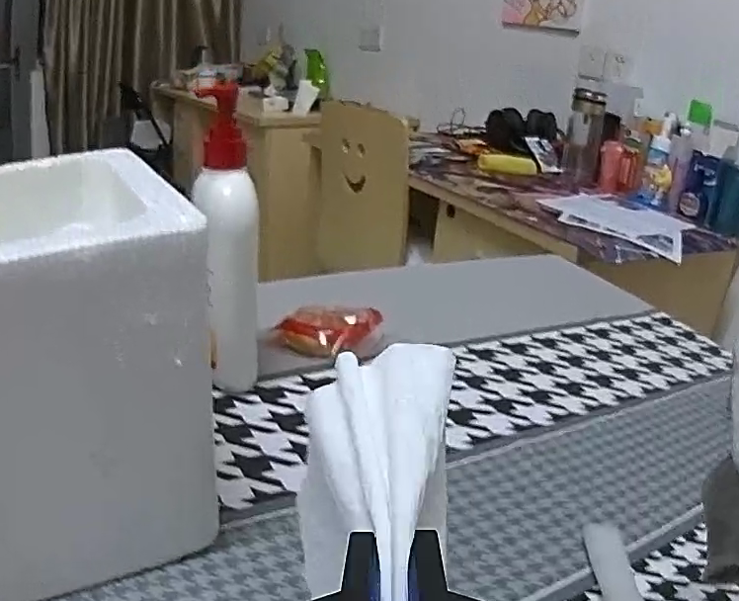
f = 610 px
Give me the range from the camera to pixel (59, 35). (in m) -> roughly 3.010 metres
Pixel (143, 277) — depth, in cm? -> roughly 20.3 centimetres
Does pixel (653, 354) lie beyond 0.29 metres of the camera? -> yes
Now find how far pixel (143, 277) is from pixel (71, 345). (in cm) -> roughly 3.5 centimetres
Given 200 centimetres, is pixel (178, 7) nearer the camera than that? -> no
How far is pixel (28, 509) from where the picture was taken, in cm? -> roughly 20.7 centimetres
